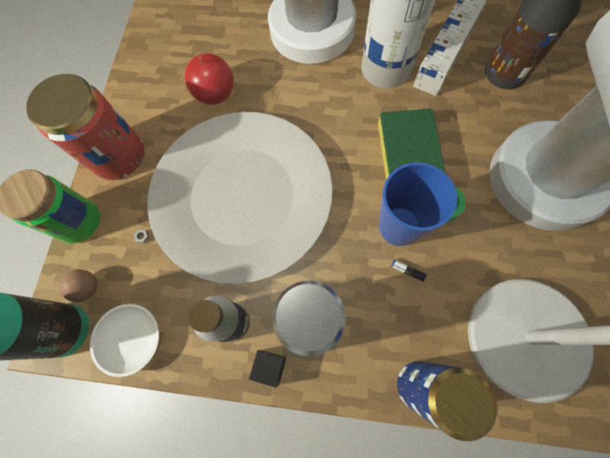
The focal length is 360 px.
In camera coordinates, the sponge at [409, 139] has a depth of 476 mm.
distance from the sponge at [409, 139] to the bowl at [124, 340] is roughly 441 mm
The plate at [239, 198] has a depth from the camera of 484 mm.
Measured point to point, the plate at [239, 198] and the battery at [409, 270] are 240 mm apart.
